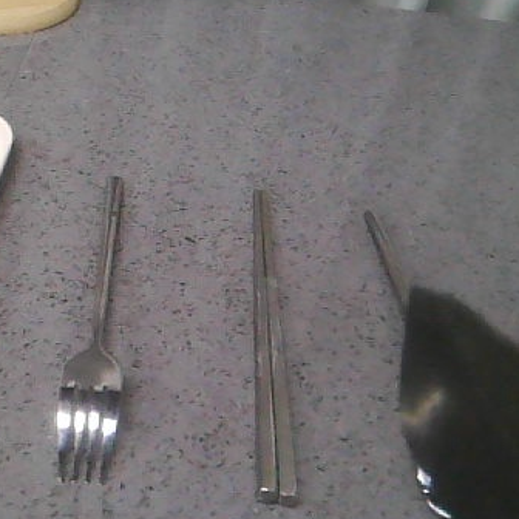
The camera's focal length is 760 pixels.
Relative to the gripper, how far over to the left or right is the slim silver utensil handle seen at (275, 451)? A rough figure will do.

The side offset from the fingertips to the slim silver utensil handle seen at (275, 451) works out to 4cm right.

The silver fork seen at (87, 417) sideways from the fingers: how far? A rough figure will do.

The horizontal offset in the image from the tool tip to the silver fork is 3cm left.

Estimate the vertical offset, in the end effector's frame, from the end-effector axis to the silver fork. A rough figure will do.

The gripper's vertical error to the silver fork, expressed in its own frame, is 13cm down.

Depth reading at the silver fork? A rough figure will do.

The image puts the silver fork at a depth of 30cm.

